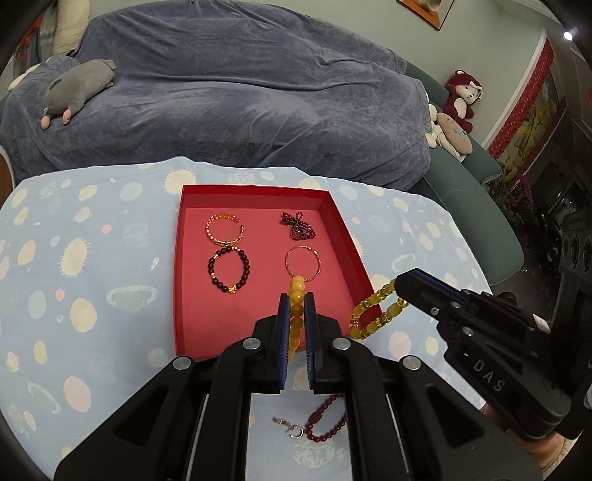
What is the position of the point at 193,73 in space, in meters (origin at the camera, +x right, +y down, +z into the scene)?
(-0.501, -0.808, 0.802)

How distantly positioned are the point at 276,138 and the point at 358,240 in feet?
1.891

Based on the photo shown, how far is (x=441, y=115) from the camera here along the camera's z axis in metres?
1.389

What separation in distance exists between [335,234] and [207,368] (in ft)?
1.048

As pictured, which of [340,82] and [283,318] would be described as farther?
[340,82]

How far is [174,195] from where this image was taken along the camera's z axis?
340 millimetres

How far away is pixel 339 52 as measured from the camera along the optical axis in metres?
1.016

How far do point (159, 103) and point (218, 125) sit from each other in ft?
0.908

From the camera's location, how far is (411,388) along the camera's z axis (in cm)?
5.0

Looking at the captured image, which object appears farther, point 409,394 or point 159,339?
point 159,339

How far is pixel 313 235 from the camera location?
1.218 ft

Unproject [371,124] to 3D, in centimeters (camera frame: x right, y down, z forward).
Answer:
(37.1, -57.4, 97.7)

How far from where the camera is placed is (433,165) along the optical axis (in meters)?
1.106

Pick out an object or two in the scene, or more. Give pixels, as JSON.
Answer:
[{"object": "amber bead bracelet", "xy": [296, 314]}, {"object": "gold bangle", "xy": [225, 229]}, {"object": "dark bead bracelet", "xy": [228, 270]}, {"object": "thin copper hoop", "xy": [303, 263]}, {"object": "tablecloth", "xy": [91, 259]}, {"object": "red tray", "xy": [178, 296]}]

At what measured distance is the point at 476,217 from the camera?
2.774 ft

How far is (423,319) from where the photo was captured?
339 mm

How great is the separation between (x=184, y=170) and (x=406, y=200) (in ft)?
1.791

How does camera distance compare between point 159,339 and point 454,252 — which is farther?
point 454,252
